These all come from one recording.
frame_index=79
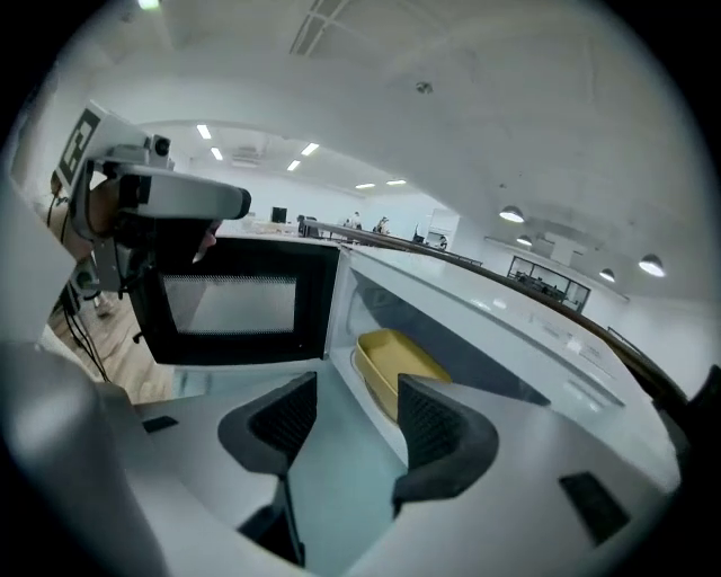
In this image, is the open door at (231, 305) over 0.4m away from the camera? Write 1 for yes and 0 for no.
0

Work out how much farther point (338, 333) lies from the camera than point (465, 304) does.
It's 0.210m farther away.

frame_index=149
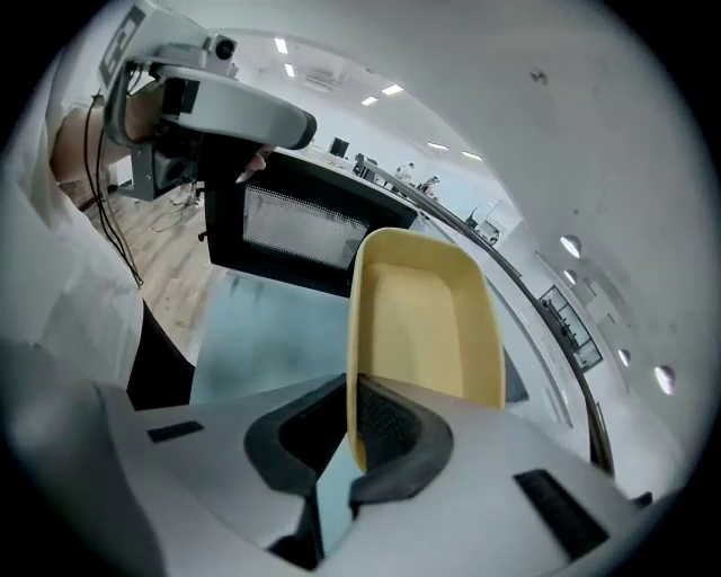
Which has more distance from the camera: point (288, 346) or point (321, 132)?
Point (321, 132), it's more distant.

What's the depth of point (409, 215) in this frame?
That's 0.268m.

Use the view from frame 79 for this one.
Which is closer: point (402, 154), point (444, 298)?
The nearer one is point (444, 298).

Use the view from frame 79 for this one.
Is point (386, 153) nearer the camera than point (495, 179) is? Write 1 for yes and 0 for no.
1

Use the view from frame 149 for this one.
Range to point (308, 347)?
Close to 0.300m.

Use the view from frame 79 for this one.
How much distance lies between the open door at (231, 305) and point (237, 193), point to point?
Roughly 0.206m in a straight line.

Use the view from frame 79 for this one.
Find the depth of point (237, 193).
I'd say 0.093m.

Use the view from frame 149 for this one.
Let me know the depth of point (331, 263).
About 0.343m from the camera.

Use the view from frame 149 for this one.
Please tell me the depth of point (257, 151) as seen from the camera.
It's 0.092m away.

